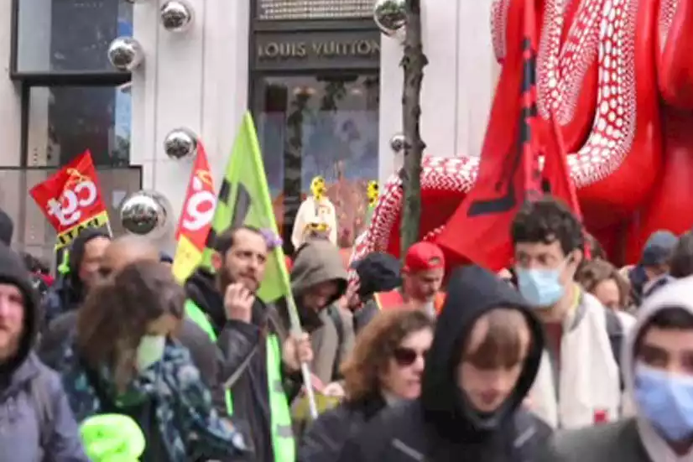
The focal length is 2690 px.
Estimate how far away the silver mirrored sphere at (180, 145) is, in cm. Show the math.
Endpoints: (162, 143), (197, 143)
True size: about 30.3 cm
Size in the image = 197 - 162 = 35 px
Depth = focal length * true size / size in the image = 2690 * 30.3 / 35 = 2328.8 cm
